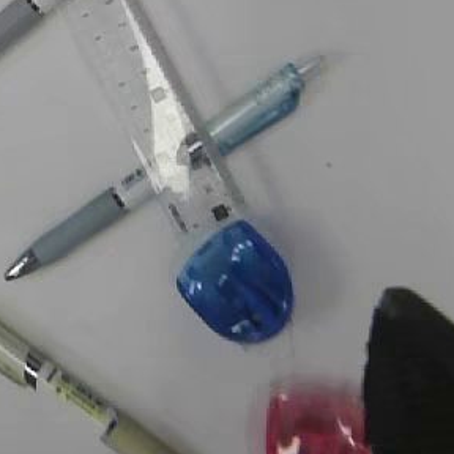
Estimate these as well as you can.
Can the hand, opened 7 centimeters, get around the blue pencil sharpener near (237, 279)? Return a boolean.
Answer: true
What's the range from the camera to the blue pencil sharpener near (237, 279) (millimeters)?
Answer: 285 millimeters
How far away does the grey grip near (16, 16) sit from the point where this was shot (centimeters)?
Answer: 30.2 centimeters
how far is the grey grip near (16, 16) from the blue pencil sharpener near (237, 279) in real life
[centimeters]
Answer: 13.2 centimeters
